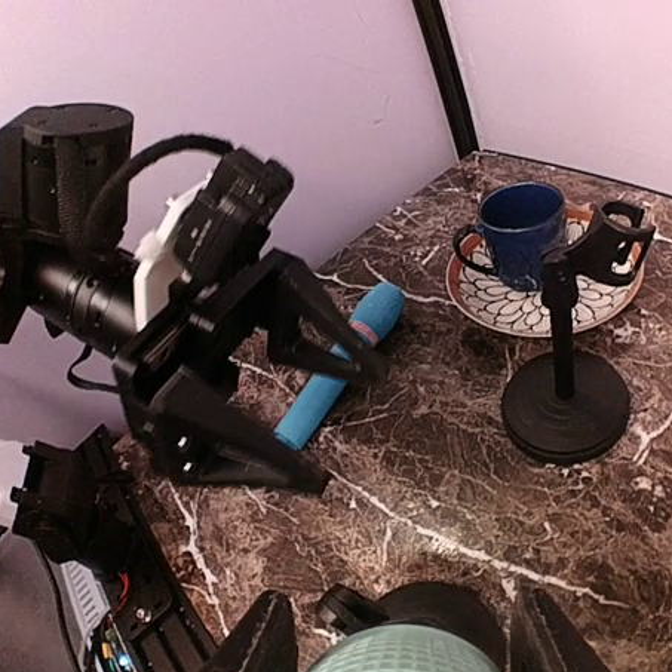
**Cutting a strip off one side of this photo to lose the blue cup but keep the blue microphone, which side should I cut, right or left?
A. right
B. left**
A.

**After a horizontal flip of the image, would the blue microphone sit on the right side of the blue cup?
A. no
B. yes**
B.

